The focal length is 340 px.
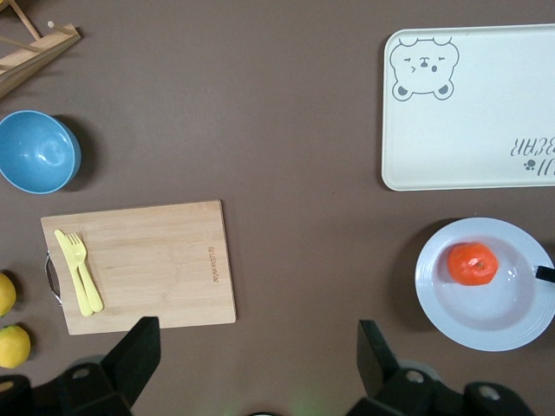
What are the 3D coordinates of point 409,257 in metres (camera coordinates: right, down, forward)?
(0.245, 0.087, 0.634)

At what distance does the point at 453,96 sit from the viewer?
0.57m

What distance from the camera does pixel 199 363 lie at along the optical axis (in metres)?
0.68

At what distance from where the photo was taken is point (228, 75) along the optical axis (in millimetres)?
569

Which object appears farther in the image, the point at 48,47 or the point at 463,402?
the point at 48,47

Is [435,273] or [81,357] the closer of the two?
[435,273]

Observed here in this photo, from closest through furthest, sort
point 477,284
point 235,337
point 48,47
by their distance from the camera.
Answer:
point 48,47 < point 477,284 < point 235,337

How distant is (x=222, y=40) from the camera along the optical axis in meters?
0.56

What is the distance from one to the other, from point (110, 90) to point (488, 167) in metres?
0.68

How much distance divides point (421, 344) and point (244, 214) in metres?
0.44

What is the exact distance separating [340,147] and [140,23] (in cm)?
39.5

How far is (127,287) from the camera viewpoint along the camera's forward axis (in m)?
0.63

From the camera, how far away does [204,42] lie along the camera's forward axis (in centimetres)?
55.8

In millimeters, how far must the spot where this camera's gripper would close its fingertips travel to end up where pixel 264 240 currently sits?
462

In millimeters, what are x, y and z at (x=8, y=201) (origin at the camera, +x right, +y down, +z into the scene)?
(-502, -19, 615)

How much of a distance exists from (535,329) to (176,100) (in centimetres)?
78.0

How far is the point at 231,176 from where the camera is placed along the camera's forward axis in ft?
1.98

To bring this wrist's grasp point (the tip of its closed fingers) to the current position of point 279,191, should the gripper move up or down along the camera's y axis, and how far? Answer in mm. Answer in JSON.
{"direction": "up", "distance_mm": 100}

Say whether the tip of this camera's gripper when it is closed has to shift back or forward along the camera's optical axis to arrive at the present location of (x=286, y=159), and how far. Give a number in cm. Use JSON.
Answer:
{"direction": "forward", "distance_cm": 43.2}

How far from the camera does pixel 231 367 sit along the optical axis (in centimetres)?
67.9

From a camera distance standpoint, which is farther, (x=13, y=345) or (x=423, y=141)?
(x=13, y=345)

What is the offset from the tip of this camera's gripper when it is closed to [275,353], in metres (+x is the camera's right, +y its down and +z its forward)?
(0.001, 0.221, 0.507)

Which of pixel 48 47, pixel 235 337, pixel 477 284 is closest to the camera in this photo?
pixel 48 47

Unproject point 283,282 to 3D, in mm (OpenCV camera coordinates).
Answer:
(6, 136, 642)

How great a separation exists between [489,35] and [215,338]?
0.73 m

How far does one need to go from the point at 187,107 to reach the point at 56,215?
0.32 m

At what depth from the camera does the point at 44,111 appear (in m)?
0.58
